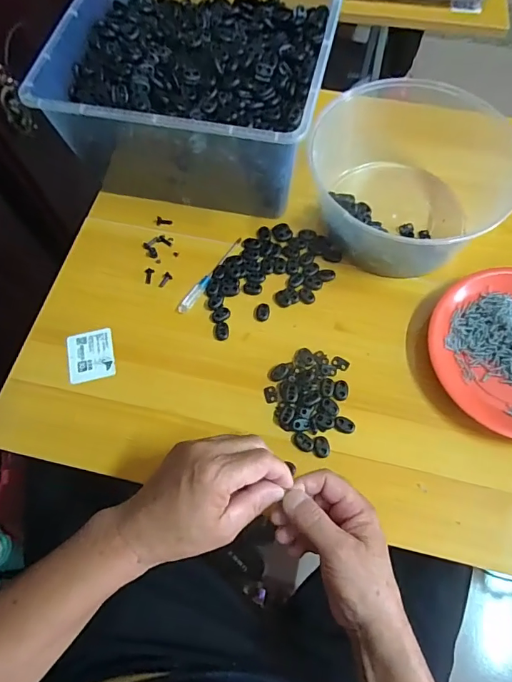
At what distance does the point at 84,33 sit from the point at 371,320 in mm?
481

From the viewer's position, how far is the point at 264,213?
58.3cm

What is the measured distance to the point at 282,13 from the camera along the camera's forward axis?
1.896 feet

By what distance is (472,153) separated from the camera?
52.5 centimetres

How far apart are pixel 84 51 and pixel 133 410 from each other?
43.4 centimetres

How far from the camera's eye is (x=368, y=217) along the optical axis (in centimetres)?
55.6

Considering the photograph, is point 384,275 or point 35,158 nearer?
point 384,275

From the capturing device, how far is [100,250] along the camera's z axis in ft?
1.833

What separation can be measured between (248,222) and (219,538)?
0.388 meters

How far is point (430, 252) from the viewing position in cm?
52.1

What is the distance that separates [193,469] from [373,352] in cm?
25.4

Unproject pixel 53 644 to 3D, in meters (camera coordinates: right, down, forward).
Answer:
(-0.140, 0.210, 0.303)

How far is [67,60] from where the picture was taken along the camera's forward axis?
53.4cm

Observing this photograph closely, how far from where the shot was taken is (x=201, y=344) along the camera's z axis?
1.640 ft

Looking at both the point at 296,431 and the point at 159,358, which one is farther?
the point at 159,358

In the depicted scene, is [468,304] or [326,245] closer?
[468,304]

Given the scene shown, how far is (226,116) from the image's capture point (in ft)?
1.648

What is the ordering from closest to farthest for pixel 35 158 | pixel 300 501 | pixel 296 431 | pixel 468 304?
pixel 300 501 < pixel 296 431 < pixel 468 304 < pixel 35 158

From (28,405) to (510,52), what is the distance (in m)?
2.017

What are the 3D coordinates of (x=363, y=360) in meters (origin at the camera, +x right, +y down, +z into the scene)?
(0.118, 0.022, 0.481)

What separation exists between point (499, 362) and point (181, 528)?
1.202 feet

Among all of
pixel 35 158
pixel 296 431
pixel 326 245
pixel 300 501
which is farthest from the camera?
pixel 35 158

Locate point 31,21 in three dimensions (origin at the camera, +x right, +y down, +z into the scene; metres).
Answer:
(-0.272, -0.388, 0.575)
